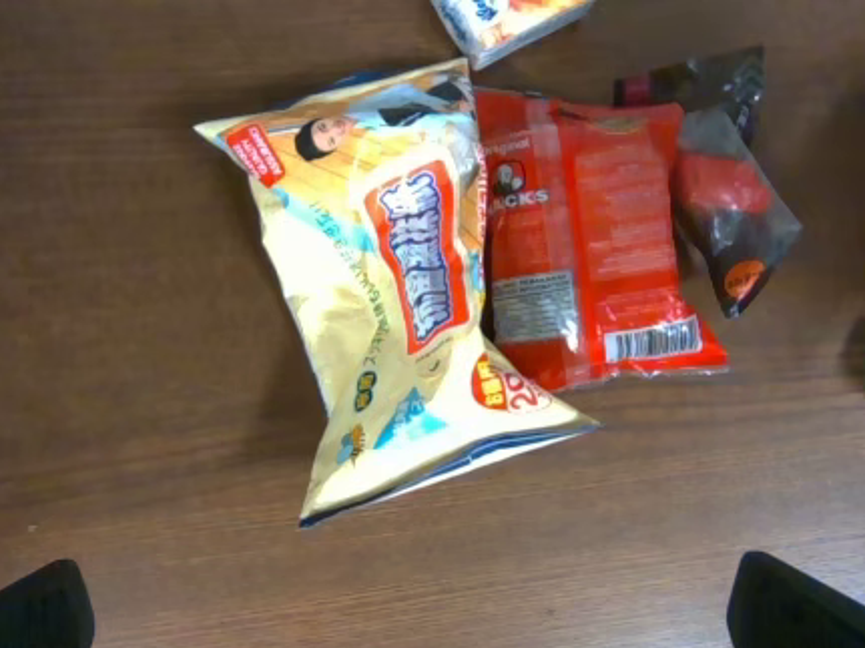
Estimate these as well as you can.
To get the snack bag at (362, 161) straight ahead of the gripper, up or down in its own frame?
up
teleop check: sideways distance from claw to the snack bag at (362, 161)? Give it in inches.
left: 0.9 inches
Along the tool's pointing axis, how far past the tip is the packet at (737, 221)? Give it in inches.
about 10.1 inches
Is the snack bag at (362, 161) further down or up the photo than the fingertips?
up
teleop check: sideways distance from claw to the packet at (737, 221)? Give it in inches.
right: 6.4 inches
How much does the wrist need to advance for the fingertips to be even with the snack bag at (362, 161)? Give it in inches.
about 8.8 inches
